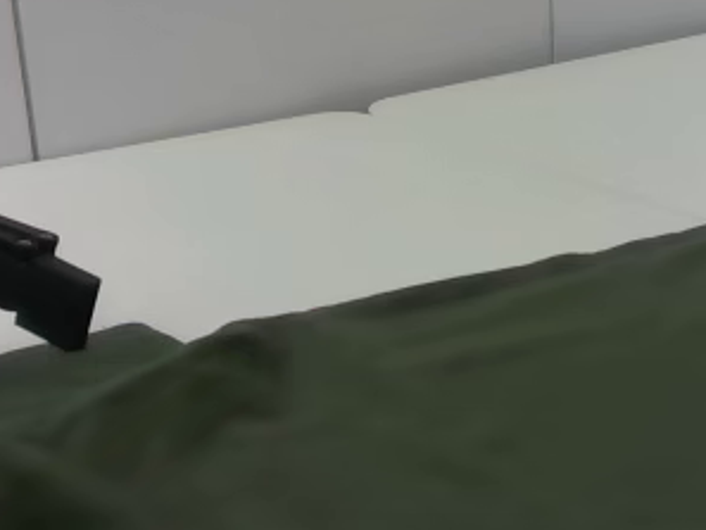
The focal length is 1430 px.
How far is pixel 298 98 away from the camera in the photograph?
956mm

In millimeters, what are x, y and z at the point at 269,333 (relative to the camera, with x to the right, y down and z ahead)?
(-32, 26, 553)

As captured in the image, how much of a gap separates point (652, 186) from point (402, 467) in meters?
0.332

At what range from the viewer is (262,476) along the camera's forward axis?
1.489 feet

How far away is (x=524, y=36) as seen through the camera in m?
1.042

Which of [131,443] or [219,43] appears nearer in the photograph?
[131,443]

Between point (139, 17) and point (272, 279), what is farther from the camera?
point (139, 17)

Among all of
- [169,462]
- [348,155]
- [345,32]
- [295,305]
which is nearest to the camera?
[169,462]

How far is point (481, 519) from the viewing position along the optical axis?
42.2 centimetres

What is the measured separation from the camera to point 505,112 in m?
0.915

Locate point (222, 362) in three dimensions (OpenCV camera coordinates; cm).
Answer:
(-4.7, 3.5, 52.3)

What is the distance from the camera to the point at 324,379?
0.517m

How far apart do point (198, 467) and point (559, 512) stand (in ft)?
0.380

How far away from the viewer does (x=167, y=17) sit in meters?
0.895

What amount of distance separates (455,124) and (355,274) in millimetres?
272

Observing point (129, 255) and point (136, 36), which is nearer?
point (129, 255)

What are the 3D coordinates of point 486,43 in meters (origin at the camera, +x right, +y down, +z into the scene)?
(0.096, -0.159, 1.027)

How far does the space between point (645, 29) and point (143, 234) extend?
0.533 metres

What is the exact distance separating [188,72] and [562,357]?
1.482 ft

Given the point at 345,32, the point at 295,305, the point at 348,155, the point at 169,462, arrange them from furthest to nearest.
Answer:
the point at 345,32, the point at 348,155, the point at 295,305, the point at 169,462

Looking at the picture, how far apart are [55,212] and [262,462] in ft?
1.111

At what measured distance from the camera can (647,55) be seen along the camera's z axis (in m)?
1.053

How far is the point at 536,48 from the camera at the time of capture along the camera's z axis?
1.051 meters
